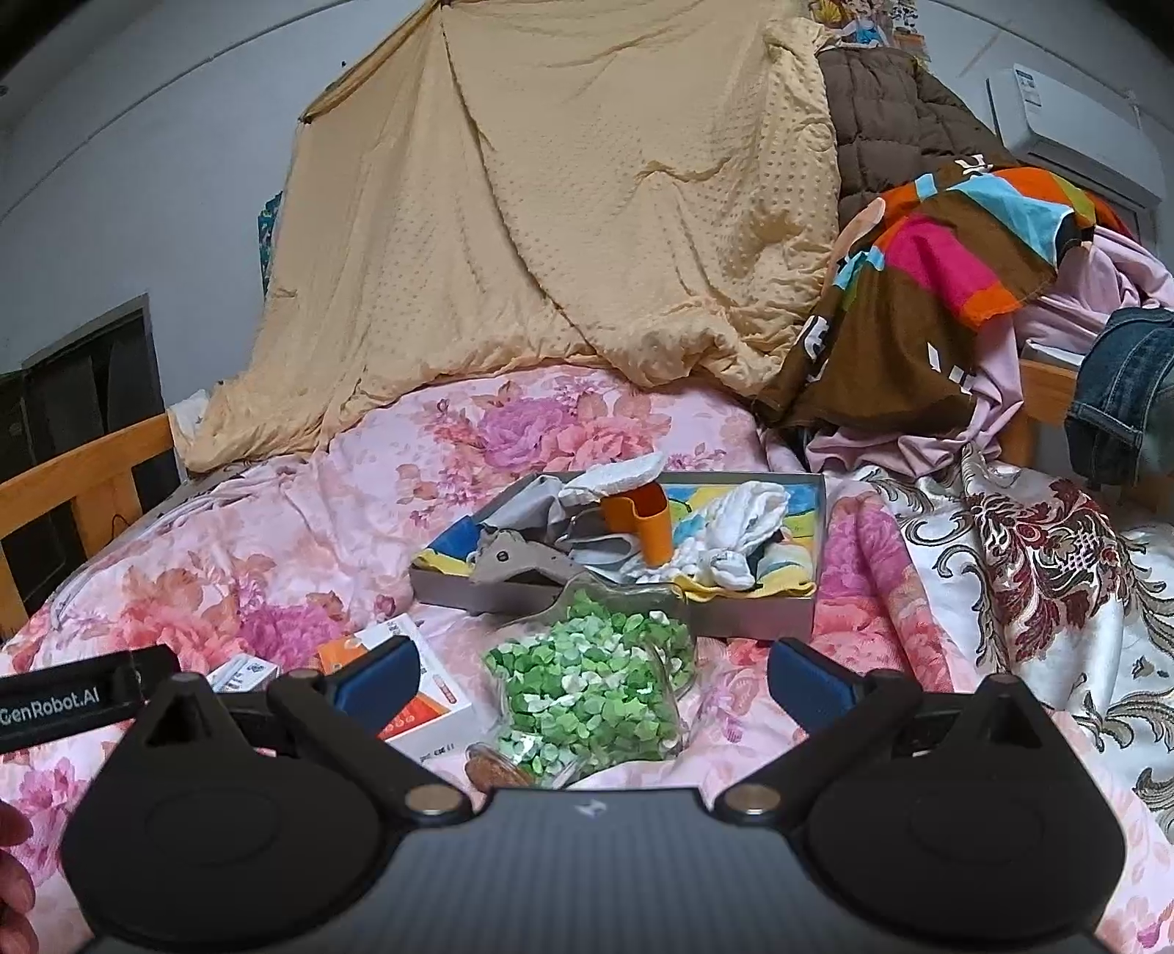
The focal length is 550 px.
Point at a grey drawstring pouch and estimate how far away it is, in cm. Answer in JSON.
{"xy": [513, 561], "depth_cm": 39.5}
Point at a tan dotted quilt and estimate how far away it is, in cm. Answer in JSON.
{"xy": [557, 205], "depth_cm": 92.6}
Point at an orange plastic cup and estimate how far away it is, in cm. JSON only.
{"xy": [650, 525], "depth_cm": 40.3}
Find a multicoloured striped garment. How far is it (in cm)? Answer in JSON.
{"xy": [938, 271], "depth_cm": 45.1}
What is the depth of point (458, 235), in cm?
91.6
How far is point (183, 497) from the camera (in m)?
0.624
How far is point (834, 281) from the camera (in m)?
0.623
